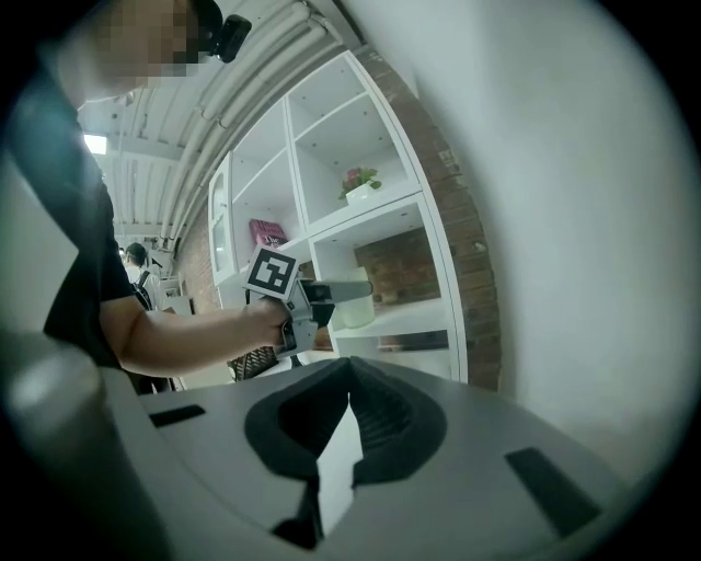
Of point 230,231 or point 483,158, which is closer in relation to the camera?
point 483,158

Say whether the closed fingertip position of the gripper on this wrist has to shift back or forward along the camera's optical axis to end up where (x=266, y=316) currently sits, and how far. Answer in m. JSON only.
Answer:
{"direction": "forward", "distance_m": 0.107}

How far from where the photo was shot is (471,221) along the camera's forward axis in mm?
478

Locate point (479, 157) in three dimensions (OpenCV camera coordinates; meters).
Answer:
(0.336, -0.316, 0.310)

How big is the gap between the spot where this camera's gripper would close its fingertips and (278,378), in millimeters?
44

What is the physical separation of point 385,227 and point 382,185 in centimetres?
22.8

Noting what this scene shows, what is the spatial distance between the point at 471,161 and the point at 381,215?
364 mm

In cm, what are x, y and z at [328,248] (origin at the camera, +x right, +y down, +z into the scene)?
(-6.2, -8.1, 44.5)

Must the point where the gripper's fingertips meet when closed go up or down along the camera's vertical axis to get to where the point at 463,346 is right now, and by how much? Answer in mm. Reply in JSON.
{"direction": "down", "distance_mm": 74}

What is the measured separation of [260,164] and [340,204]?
2.088ft

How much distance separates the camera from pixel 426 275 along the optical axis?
1.859 ft

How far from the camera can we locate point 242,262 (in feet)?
2.028

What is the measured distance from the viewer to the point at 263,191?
601 millimetres

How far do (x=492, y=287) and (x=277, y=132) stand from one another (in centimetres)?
108.9

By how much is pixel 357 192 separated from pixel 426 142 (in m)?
0.434

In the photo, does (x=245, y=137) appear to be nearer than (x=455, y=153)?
No

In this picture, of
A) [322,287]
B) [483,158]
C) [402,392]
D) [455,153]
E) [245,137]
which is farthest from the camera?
[245,137]

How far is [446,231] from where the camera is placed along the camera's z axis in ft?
1.711

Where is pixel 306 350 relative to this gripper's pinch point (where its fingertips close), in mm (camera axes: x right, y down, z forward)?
(-60, 55, 126)

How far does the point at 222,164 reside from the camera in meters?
0.637

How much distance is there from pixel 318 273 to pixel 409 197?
0.261m

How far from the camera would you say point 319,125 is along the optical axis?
368 mm

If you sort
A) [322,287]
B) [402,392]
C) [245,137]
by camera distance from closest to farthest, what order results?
1. [402,392]
2. [322,287]
3. [245,137]

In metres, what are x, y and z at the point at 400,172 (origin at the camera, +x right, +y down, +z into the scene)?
(0.169, -0.358, 0.496)

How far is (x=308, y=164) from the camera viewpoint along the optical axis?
44.1cm

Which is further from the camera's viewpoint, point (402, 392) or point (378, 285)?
point (378, 285)

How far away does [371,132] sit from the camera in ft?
1.406
